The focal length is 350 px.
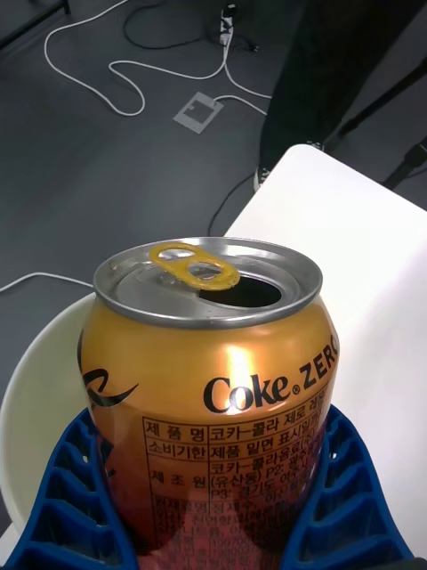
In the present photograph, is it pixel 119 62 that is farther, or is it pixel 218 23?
pixel 218 23

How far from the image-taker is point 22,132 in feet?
5.183

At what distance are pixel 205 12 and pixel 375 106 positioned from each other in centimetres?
127.8

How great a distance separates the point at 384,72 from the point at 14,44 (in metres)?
1.979

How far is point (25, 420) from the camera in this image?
0.251 m

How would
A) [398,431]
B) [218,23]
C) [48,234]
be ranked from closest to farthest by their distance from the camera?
[398,431], [48,234], [218,23]

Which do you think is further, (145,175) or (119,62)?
(119,62)

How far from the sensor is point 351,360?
0.520 metres

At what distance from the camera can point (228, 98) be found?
1745 mm

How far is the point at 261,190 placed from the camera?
61.3 centimetres

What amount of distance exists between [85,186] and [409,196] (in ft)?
4.797

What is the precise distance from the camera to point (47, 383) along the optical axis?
0.277 m

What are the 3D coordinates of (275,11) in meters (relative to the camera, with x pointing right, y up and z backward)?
(0.370, 1.616, -2.028)

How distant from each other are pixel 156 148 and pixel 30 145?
21.97 inches

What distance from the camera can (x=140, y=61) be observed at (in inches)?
71.23

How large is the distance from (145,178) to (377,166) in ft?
3.602

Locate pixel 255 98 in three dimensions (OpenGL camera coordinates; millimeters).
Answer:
(220, 951, -1754)

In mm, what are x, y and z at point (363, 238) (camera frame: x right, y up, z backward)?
(260, 83, -598)

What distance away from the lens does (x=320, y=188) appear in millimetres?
628

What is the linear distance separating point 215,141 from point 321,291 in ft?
4.236

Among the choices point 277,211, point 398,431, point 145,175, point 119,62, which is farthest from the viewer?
point 119,62

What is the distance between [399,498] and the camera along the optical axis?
460 millimetres

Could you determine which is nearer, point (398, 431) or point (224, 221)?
point (398, 431)
